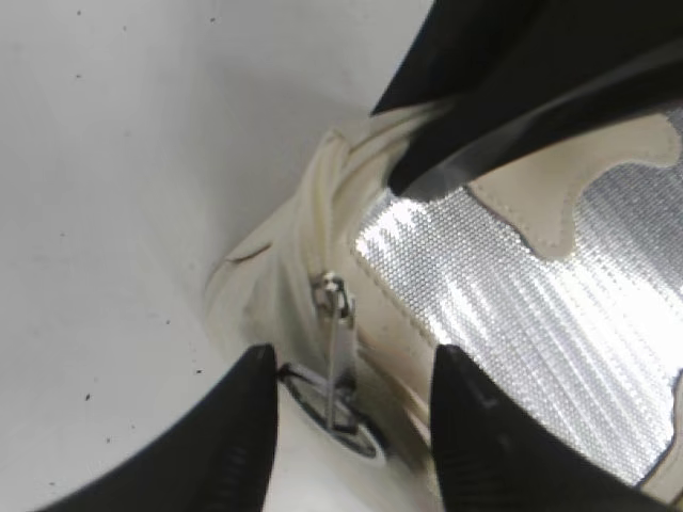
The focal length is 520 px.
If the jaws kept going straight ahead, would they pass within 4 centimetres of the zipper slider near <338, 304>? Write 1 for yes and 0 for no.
1
